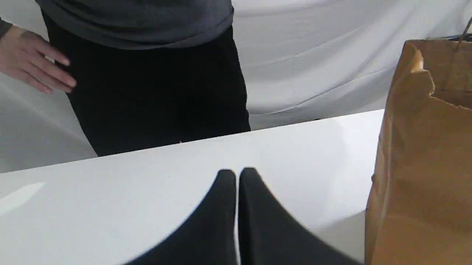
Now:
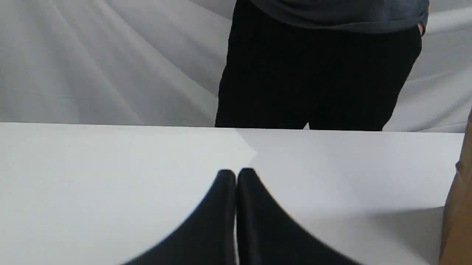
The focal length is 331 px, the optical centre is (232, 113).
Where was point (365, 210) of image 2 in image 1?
hidden
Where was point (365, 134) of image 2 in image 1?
[292, 129]
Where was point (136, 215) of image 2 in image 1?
out of view
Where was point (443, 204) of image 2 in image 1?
[364, 207]
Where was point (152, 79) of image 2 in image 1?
hidden
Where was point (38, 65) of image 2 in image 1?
out of view
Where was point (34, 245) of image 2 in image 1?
out of view
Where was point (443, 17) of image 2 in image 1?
out of view
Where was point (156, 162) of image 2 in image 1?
[82, 217]
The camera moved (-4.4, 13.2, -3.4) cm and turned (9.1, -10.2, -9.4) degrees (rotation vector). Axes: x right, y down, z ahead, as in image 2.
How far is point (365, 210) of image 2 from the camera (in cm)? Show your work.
Same point in image 1: hidden, so can't triangulate
Depth ≈ 46.3 cm
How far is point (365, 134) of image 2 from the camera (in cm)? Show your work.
Same point in image 1: (292, 129)
Lens distortion: small
Corrected for the turn = (292, 129) rotated by (-9.1, 10.2, 9.4) degrees = (349, 200)
Disparity in y = 200 − 134 = 66 px
Pixels from centre = 200 − 113 = 87 px
Depth = (focal length × move down − pixels from centre × move ahead) / disparity = (331 × 13.2 − 87 × (-3.4)) / 66 = (4369.2 − (-295.8)) / 66 = 4665 / 66 = 70.7 cm
